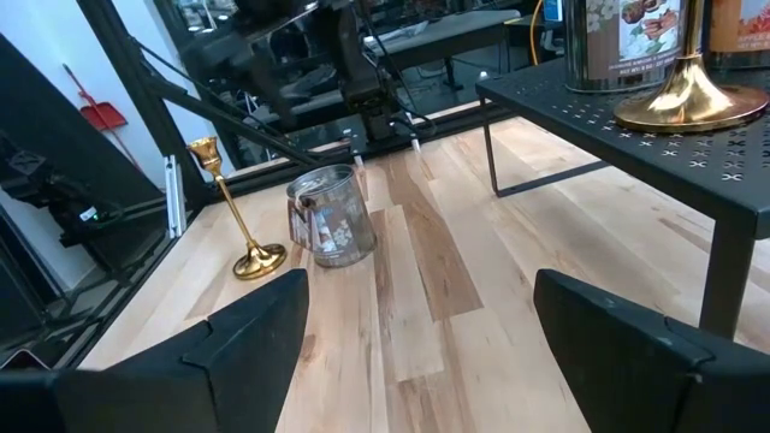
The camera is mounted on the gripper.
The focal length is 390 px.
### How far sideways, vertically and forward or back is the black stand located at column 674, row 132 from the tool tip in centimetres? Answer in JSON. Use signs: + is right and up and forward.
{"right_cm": 13.1, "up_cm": 2.8, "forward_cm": 10.2}

